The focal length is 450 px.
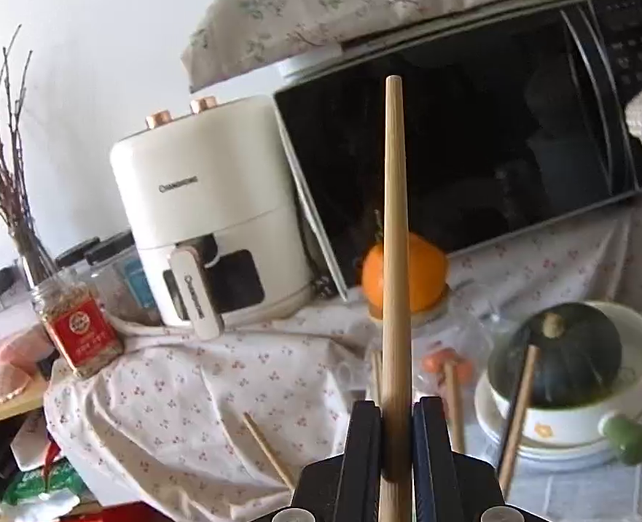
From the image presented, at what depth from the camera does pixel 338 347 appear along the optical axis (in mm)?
652

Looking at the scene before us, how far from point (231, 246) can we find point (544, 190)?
0.394 meters

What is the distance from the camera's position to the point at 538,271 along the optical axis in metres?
0.643

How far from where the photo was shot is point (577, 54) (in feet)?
1.717

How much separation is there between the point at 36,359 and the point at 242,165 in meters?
0.506

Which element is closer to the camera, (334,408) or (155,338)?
(334,408)

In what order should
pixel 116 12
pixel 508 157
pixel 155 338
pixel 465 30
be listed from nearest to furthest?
pixel 465 30
pixel 508 157
pixel 155 338
pixel 116 12

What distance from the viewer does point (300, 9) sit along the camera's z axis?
49.4 cm

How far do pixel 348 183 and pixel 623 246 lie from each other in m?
0.380

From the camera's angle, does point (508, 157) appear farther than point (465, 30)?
Yes

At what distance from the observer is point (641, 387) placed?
1.139 feet

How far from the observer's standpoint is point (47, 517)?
2.455 feet

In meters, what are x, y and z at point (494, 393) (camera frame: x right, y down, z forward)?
(0.145, 0.112, 0.418)

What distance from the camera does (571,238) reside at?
63.0 centimetres

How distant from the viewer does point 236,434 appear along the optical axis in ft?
2.190

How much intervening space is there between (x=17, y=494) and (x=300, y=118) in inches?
31.18

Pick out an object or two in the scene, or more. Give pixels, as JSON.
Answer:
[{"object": "wooden chopstick", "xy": [395, 245]}]

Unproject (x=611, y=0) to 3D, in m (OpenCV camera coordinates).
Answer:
(0.327, -0.310, 0.491)
